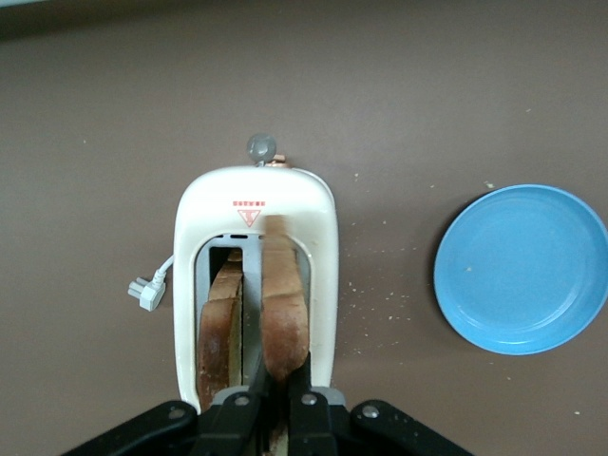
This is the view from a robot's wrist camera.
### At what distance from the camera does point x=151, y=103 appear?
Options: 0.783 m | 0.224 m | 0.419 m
0.419 m

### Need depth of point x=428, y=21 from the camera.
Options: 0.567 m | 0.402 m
0.402 m

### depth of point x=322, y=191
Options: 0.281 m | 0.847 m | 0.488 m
0.281 m

